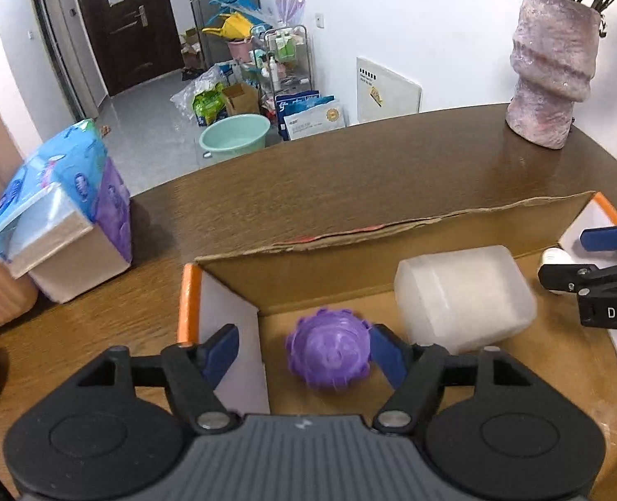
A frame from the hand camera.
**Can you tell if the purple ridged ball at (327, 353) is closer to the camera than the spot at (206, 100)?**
Yes.

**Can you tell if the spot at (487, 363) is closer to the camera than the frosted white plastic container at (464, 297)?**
Yes.

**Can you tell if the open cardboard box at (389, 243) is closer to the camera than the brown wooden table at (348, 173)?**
Yes.

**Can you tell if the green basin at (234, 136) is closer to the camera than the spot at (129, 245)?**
No.

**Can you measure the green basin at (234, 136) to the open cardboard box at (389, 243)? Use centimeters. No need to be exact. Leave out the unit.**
171

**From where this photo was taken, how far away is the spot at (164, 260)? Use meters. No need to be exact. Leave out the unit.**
0.26

